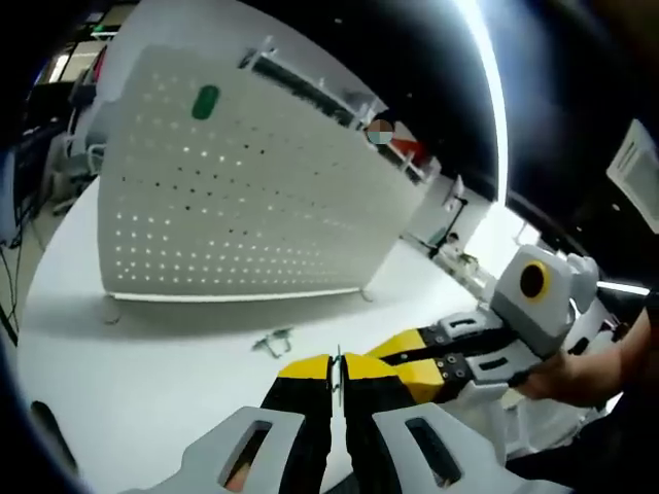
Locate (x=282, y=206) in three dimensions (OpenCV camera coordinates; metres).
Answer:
(-0.082, -0.075, 0.348)

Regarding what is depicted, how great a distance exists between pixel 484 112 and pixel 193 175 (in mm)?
3631

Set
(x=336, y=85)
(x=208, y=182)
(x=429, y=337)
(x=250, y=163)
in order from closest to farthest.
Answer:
(x=429, y=337), (x=208, y=182), (x=250, y=163), (x=336, y=85)

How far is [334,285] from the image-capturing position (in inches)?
23.56

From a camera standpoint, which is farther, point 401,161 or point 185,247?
point 401,161

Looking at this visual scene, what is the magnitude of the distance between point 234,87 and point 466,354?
35.2 cm

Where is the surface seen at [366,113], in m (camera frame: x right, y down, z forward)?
(0.433, -1.804, 2.424)

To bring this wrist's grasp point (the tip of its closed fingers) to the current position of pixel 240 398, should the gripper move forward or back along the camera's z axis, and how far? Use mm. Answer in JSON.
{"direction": "forward", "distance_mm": 112}

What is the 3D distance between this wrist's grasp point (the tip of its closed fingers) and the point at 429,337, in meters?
0.068

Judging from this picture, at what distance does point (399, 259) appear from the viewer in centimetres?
135.5

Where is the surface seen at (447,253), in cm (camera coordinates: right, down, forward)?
(196.2, 2.4, 339.6)

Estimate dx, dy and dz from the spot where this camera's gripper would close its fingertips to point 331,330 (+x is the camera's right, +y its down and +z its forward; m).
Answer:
(-0.001, 0.126, 0.347)

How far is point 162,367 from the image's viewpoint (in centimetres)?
20.0

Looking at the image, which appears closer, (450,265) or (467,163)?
(450,265)

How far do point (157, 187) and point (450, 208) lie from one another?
2.300m

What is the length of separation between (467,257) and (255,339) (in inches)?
156.40

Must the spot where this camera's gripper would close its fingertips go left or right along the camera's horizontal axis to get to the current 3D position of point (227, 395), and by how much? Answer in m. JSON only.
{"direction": "left", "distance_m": 0.143}

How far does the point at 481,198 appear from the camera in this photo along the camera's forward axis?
460.8cm

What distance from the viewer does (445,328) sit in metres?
0.136

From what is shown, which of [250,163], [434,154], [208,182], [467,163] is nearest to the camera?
[208,182]

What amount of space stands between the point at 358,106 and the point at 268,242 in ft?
9.284

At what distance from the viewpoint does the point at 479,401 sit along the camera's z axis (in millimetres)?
86

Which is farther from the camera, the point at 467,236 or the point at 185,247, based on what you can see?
the point at 467,236

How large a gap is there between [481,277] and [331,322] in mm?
4278

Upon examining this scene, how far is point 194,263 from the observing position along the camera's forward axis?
301 mm

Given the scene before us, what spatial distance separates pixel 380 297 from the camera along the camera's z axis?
0.743m

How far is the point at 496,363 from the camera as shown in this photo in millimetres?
96
